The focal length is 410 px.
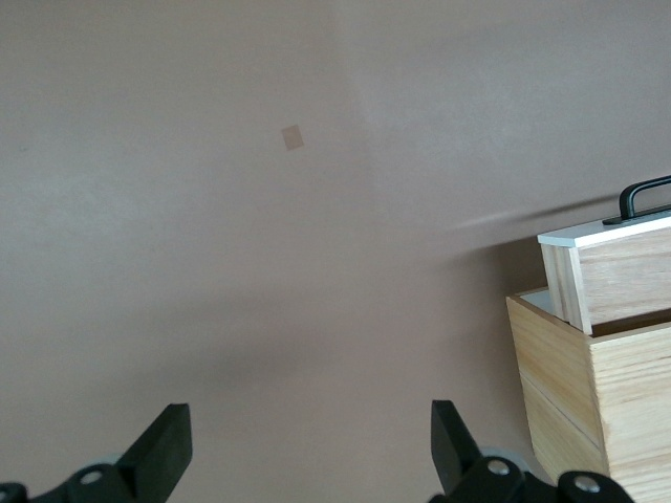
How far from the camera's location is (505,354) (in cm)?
58.6

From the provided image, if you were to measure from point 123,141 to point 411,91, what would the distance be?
398mm

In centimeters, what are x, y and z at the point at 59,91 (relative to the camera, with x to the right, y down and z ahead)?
(-37.9, -22.3, 54.5)

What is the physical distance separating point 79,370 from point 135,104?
39.5 cm

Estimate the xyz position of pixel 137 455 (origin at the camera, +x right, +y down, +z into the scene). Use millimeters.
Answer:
(-57, 57, 115)

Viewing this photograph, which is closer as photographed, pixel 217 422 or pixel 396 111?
pixel 396 111

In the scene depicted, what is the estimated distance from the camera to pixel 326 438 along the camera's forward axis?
23.90 inches

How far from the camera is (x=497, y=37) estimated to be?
0.528 meters

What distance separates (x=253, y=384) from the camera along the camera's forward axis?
597 millimetres

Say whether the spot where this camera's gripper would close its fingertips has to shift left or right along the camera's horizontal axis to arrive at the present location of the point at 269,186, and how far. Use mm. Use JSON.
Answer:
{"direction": "left", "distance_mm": 84}

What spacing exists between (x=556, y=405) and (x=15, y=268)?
748mm

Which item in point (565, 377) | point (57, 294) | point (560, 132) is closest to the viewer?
point (565, 377)

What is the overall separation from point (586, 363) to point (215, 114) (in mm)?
524

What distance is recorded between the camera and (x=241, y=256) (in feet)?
1.877

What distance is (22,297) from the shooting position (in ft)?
1.916

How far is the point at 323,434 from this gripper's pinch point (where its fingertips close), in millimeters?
487

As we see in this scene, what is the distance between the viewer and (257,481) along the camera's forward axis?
2.027ft

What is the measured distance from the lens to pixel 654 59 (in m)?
0.528

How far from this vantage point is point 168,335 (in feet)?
1.932

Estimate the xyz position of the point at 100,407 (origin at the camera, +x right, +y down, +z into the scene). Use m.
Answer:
(-0.359, 0.227, 0.605)

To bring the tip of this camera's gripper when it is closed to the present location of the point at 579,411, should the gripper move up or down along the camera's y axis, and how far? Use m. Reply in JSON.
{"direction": "down", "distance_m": 0.100}

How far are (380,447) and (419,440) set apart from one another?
6.1 centimetres

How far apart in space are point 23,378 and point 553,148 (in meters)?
0.830

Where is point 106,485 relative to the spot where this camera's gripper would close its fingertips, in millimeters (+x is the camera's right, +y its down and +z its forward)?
(-47, -5, -65)

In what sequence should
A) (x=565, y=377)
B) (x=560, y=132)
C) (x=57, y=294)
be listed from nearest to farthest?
(x=565, y=377) < (x=560, y=132) < (x=57, y=294)

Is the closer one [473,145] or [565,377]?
[565,377]

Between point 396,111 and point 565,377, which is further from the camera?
point 396,111
